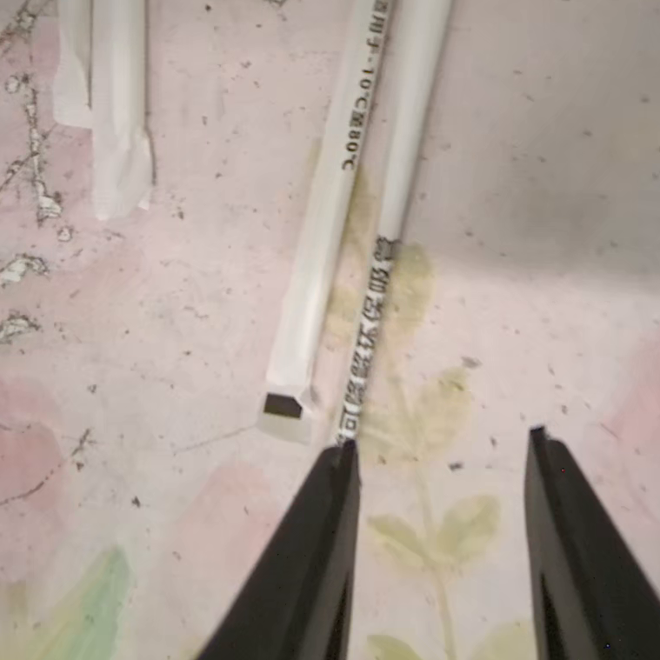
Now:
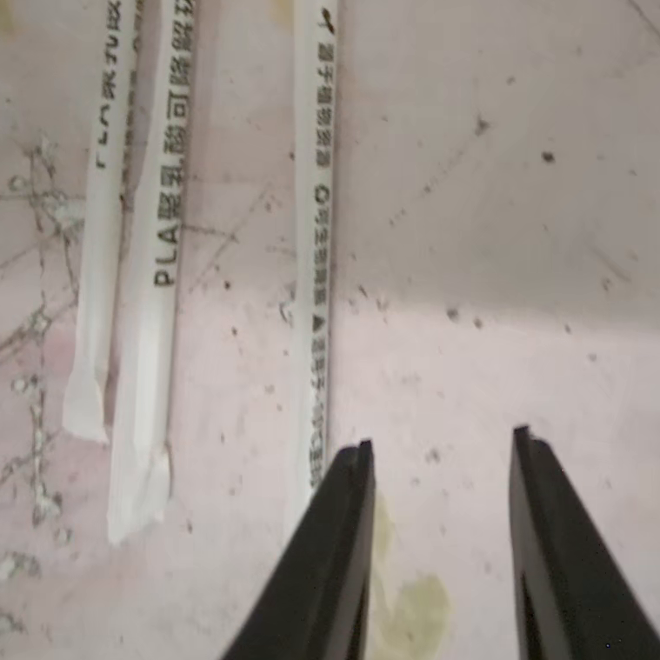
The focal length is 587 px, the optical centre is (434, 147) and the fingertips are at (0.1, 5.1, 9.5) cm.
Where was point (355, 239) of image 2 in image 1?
out of view
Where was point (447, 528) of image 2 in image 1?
[427, 194]
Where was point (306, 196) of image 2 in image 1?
out of view
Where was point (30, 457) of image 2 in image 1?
[28, 158]
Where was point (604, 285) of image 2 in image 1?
out of view
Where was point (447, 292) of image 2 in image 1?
out of view
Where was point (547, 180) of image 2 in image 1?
out of view
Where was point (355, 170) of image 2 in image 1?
out of view
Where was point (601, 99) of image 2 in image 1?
out of view
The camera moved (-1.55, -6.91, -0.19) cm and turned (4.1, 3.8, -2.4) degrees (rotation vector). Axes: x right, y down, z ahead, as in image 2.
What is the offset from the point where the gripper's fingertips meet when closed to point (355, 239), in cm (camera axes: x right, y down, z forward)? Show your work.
Same point in image 1: out of view, so can't triangulate
Estimated depth ~ 14.5 cm
Right of the camera ~ -2.0 cm
Down from the camera ~ 2.1 cm
Offset = (right, down, depth) - fingertips = (-2.0, 2.1, 14.5) - (0.1, 5.1, 9.5) = (-2.1, -3.0, 5.0) cm
Between the fingers? no
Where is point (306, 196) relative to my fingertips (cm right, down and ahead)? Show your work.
Same point in image 1: out of view, so can't triangulate
Estimated depth ~ 14.5 cm
Right of the camera = (x - centre x) * depth / focal length = (306 - 434) * 14.5 / 587 = -3.2 cm
Down from the camera = (y - centre y) * depth / focal length = (196 - 147) * 14.5 / 587 = 1.2 cm
Offset = (right, down, depth) - fingertips = (-3.2, 1.2, 14.5) - (0.1, 5.1, 9.5) = (-3.3, -3.9, 5.0) cm
Between the fingers? no
